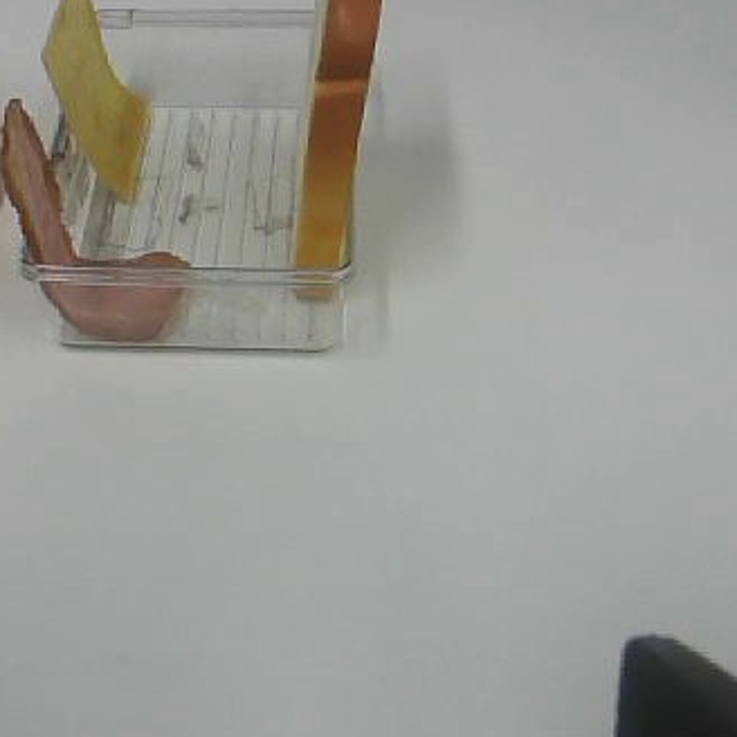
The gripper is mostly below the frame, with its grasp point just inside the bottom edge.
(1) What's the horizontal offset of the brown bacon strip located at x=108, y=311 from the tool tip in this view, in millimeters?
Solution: Left 54 millimeters.
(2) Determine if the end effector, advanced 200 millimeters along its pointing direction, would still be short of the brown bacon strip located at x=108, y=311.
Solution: Yes.
